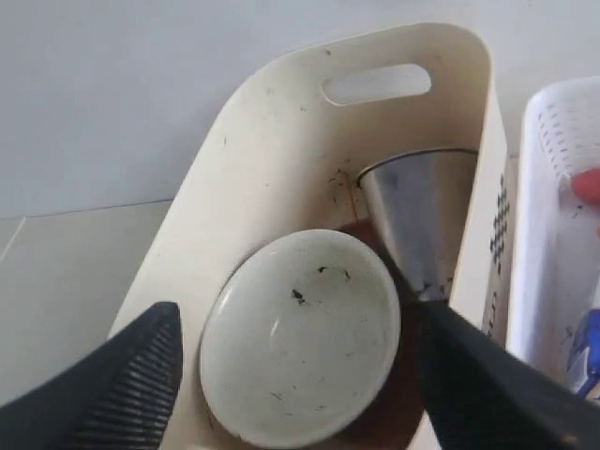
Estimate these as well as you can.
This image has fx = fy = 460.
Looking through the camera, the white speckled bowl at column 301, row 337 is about 30.8 cm away.
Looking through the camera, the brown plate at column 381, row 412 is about 25.3 cm away.
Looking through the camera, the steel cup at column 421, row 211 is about 25.8 cm away.
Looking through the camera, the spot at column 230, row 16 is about 29.1 cm away.
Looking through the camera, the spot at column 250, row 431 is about 24.6 cm away.
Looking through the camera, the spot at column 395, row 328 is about 23.7 cm away.
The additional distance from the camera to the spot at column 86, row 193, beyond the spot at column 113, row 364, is 50.5 cm.
